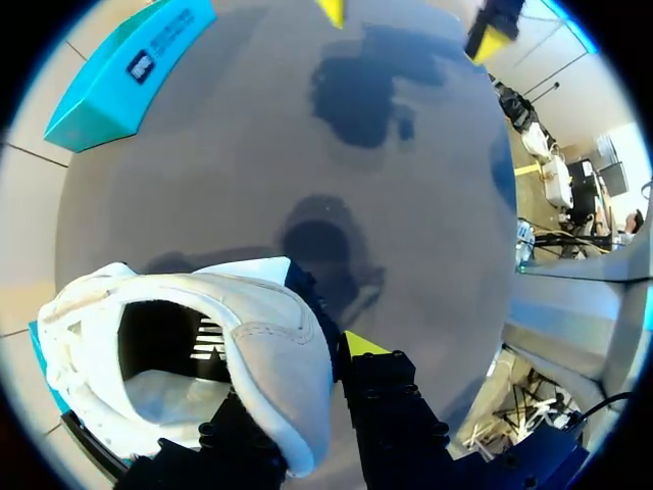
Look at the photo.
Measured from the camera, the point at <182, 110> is 21.8cm away.
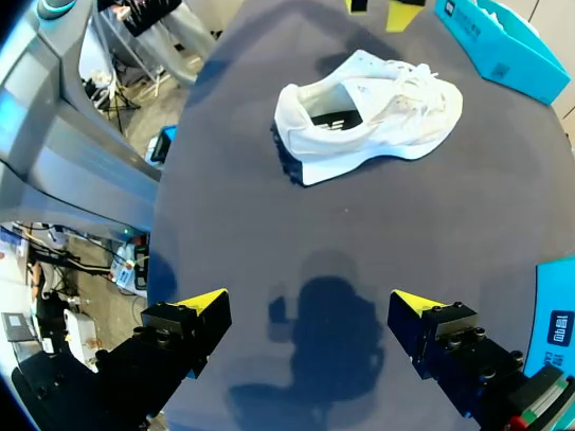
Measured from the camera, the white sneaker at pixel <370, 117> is 19.9cm away.
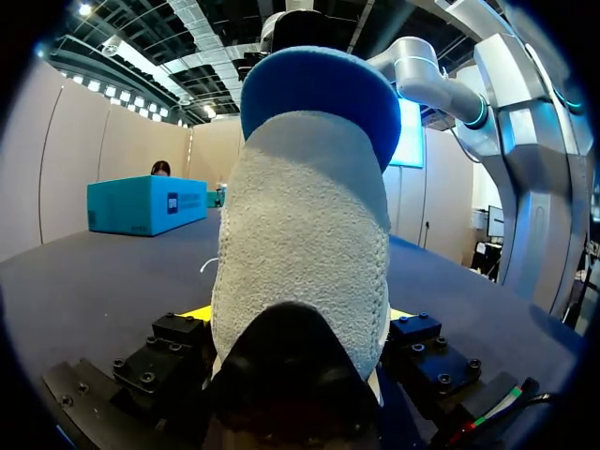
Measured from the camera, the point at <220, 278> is 7.2cm away.
